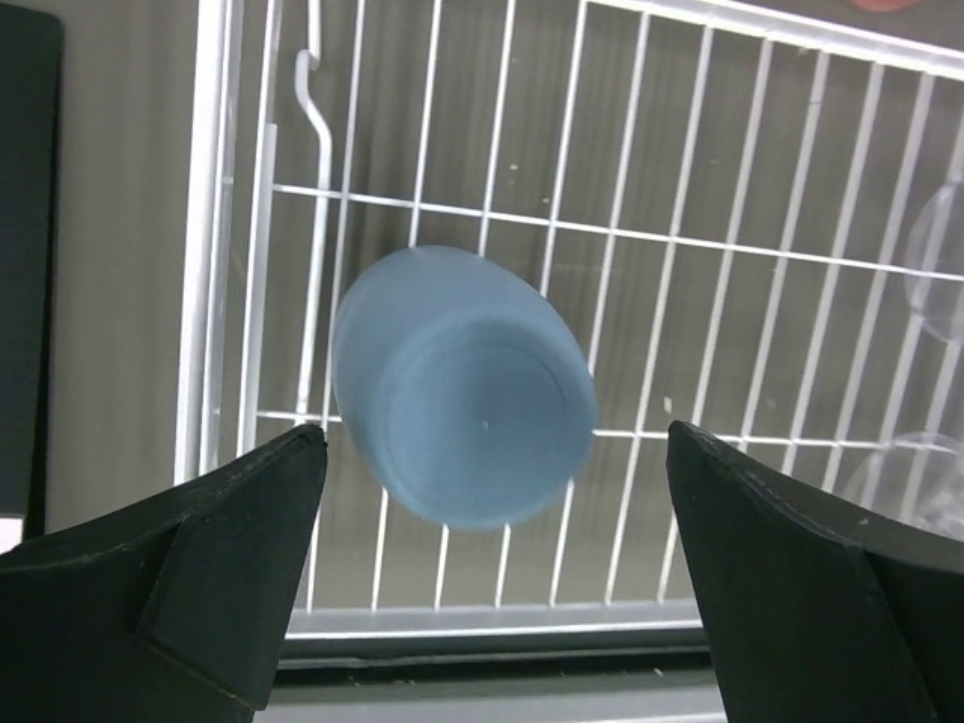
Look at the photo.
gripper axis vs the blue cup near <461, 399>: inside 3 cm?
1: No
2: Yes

2

